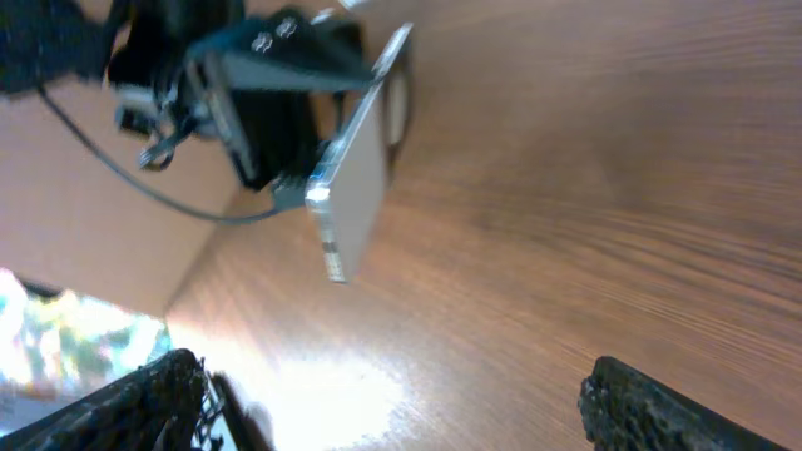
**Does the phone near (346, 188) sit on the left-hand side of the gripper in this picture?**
yes

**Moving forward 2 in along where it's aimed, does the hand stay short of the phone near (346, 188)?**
yes

